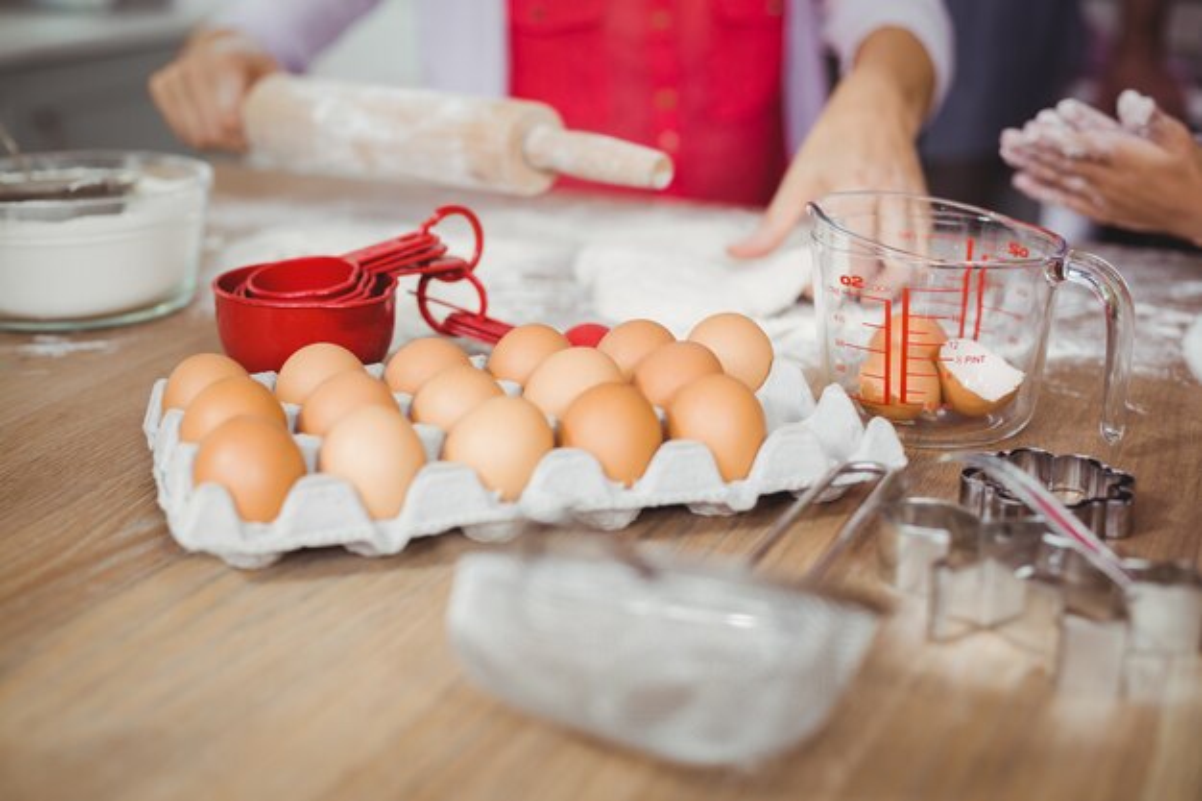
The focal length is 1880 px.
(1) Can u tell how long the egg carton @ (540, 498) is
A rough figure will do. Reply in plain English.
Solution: Roughly 29 cm at its longest.
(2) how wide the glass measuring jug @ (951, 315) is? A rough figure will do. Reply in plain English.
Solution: Somewhere near 15 cm.
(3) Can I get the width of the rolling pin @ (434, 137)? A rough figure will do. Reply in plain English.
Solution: Something like 6 cm.
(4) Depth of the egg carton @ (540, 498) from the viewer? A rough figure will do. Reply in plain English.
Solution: 75 cm, roughly.
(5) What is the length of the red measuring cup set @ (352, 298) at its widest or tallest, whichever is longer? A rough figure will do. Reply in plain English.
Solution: Roughly 19 cm.
